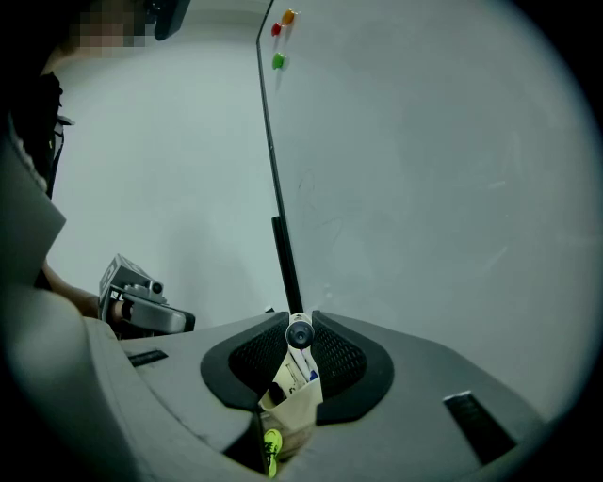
Q: Tell which is farther away: pixel (366, 167) or pixel (315, 220).
A: pixel (315, 220)
Q: Which of these is closer to the viewer: pixel (202, 318) or pixel (294, 329)?
A: pixel (294, 329)
Q: distance camera pixel (235, 332)
I need it in centimetres.
A: 6.6
Q: Of pixel (236, 178) and pixel (292, 113), which lies nearer to the camera?
A: pixel (292, 113)
Q: how far is pixel (202, 318) from pixel (236, 178) in real life
I need it in centimetres.
A: 64.2
